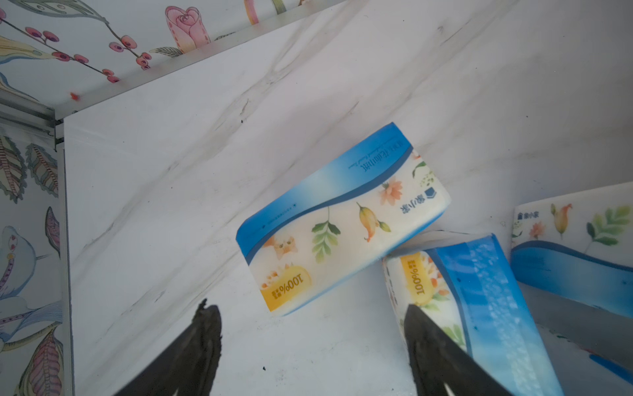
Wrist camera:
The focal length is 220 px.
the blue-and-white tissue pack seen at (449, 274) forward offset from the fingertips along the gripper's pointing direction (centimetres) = 3
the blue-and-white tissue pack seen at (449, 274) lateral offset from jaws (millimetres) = right by 79
